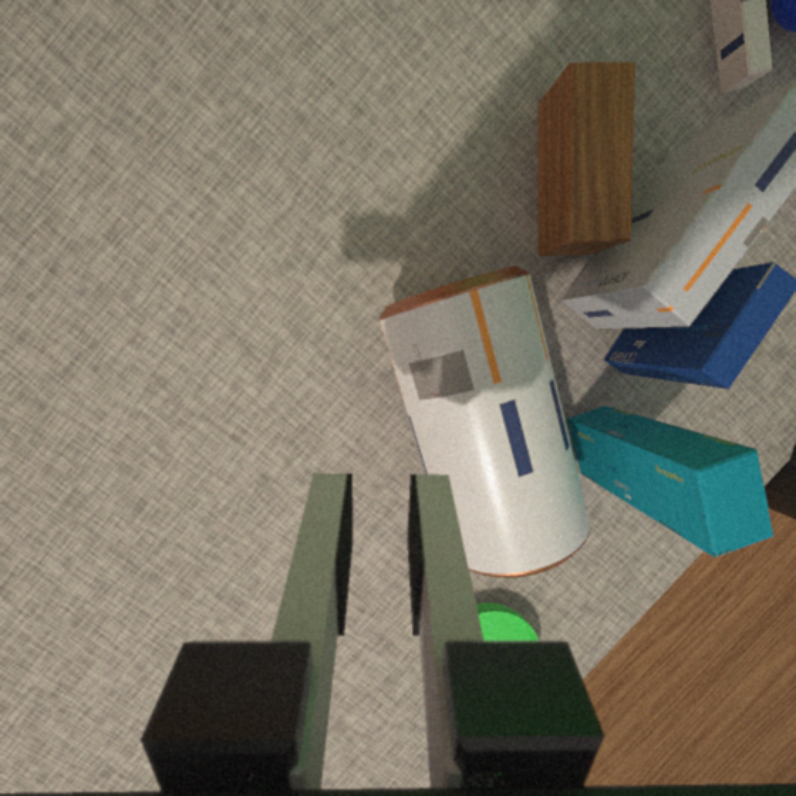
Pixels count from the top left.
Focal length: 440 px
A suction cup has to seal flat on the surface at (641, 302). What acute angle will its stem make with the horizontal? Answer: 0 deg.
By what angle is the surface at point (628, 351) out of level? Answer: 90 deg.
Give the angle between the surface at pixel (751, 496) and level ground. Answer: 0 deg.
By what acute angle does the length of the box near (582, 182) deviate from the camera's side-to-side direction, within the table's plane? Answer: 87 deg.
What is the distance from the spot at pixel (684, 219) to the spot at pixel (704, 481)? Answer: 10cm.
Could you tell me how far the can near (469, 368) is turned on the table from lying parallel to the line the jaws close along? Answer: 72 deg.
